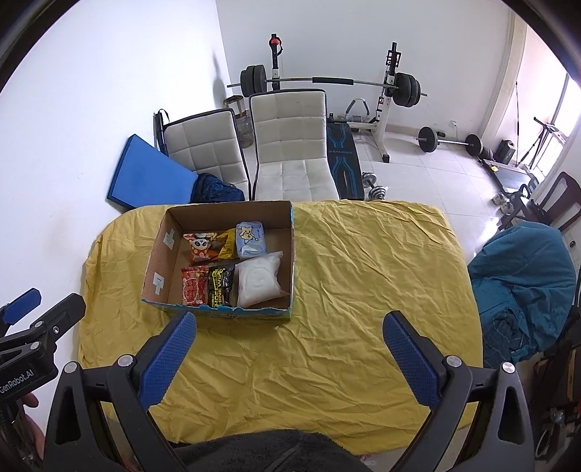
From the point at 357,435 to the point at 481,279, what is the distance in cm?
84.3

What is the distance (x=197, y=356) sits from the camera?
1.436 feet

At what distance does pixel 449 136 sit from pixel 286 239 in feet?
9.165

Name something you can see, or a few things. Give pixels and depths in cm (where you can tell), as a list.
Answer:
- black wipes pack (220, 284): 49.5 cm
- white bag (259, 279): 47.6 cm
- dark fleece cloth (261, 454)
- red panda snack (199, 248): 53.3 cm
- yellow-covered table (364, 292): 51.6 cm
- open cardboard box (158, 255): 49.9 cm

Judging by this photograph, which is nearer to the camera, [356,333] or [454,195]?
[356,333]

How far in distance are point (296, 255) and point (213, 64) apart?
1847mm

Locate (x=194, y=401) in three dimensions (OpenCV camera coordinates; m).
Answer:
(-0.217, 0.369, 0.378)

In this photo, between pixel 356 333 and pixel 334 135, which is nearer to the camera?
pixel 356 333

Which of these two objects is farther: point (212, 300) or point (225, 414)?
point (212, 300)

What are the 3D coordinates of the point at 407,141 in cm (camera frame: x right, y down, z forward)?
(131.2, -107.7, 214.8)

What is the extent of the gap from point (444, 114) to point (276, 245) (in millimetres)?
2659

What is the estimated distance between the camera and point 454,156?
2043 millimetres

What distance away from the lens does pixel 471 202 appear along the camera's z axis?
5.377 feet

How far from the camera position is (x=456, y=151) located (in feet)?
6.911

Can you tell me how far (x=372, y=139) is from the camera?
7.034 feet

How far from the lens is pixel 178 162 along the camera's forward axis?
41.04 inches

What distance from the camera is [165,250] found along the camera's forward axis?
0.529 m

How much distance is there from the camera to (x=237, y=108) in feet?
5.995
